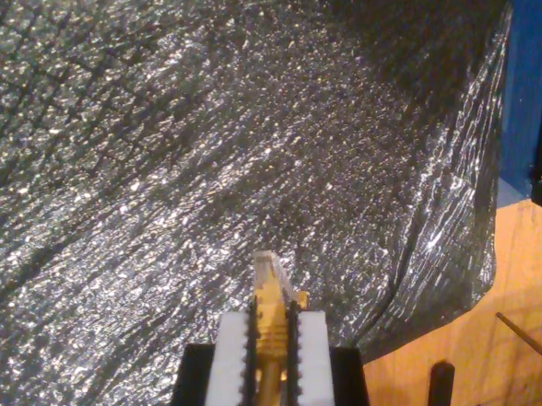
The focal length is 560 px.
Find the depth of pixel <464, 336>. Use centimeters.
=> 177.0 cm.
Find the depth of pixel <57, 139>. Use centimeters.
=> 21.4 cm.
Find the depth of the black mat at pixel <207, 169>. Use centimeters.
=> 24.4 cm.
